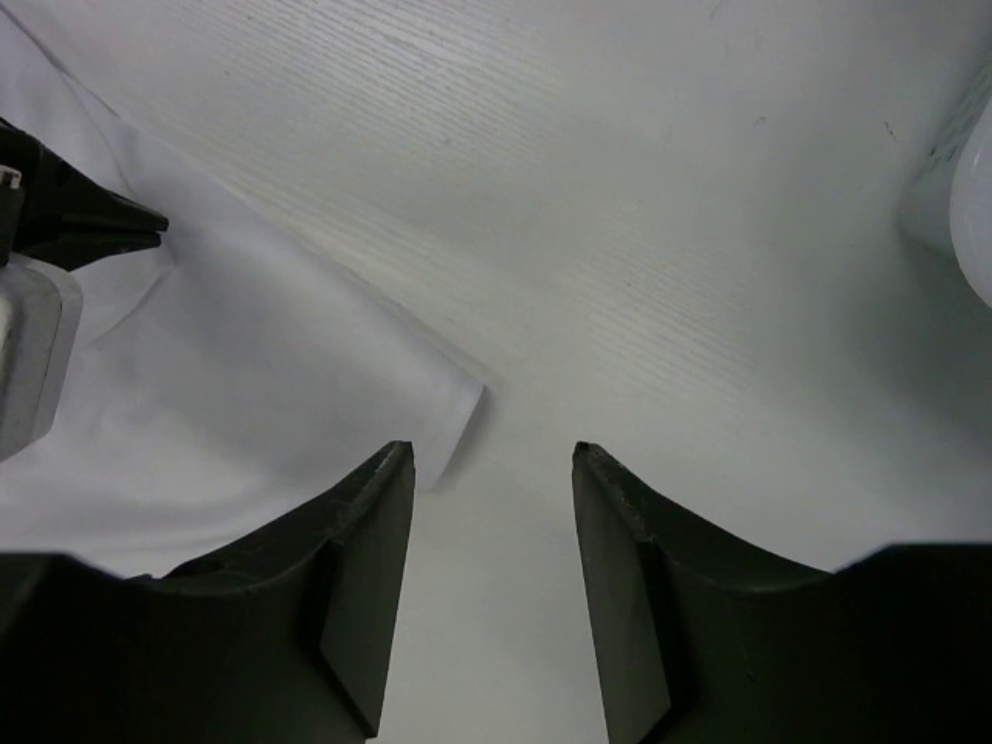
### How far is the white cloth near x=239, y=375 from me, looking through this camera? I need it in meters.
0.285

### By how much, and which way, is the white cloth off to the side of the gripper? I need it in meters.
left by 0.119

